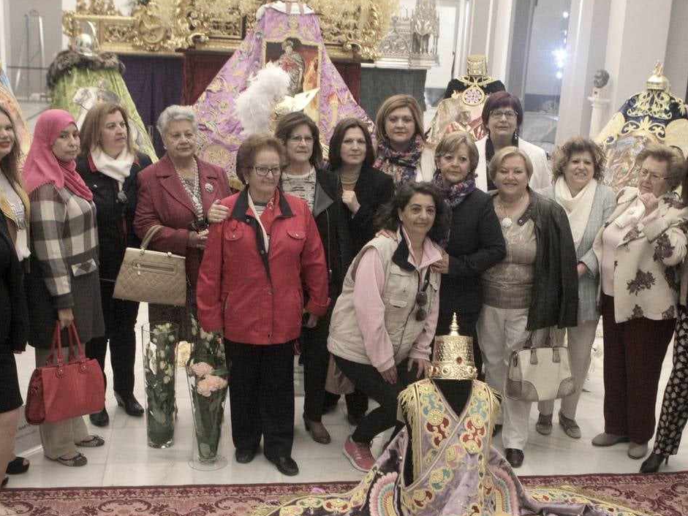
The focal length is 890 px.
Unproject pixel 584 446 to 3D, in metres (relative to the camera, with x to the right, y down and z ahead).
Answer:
(1.27, 0.99, 4.61)

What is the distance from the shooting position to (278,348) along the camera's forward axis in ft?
13.4

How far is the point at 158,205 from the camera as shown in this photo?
4280 millimetres

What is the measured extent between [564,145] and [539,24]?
12096 mm

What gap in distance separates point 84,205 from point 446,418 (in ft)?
5.97

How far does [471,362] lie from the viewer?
11.0 feet

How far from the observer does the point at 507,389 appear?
418 cm

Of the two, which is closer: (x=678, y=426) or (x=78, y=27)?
(x=678, y=426)

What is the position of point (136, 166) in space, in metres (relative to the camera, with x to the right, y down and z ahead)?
(-1.02, -0.45, 4.41)

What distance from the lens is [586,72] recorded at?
423 inches

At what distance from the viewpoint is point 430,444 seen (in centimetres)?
338

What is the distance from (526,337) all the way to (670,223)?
2.82 feet

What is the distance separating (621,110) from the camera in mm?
6246

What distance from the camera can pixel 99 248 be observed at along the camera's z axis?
4.20 meters

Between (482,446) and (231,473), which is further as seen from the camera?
(231,473)

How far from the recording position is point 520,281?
13.7 feet

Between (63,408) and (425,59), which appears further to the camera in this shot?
(425,59)

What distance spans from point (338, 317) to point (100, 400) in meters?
1.14

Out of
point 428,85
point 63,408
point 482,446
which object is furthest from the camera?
point 428,85

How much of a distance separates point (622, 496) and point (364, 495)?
1279 millimetres

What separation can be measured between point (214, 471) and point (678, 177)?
2.63 m

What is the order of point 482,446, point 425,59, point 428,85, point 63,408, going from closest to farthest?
1. point 482,446
2. point 63,408
3. point 425,59
4. point 428,85

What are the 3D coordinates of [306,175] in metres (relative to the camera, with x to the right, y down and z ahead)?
(-0.18, -0.40, 4.28)
